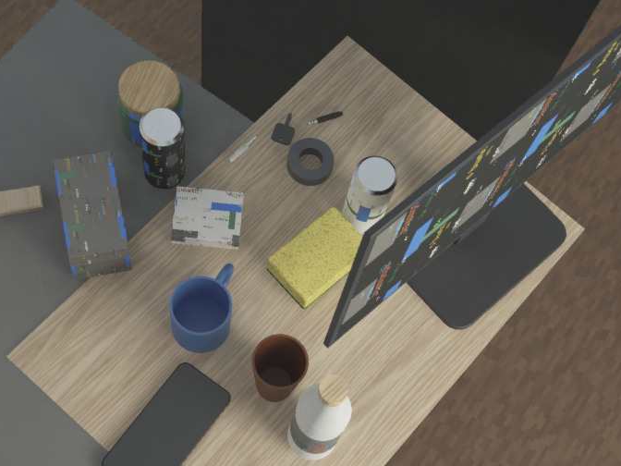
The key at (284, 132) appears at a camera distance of one hundred forty-nine centimetres.
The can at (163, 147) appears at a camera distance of one hundred thirty-three centimetres.
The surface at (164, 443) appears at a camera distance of one hundred thirty-two centimetres.
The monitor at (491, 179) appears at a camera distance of one hundred seventeen centimetres.
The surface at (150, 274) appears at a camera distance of one hundred forty centimetres.
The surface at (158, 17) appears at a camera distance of two hundred sixty centimetres.
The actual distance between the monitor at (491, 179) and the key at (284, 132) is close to forty centimetres.
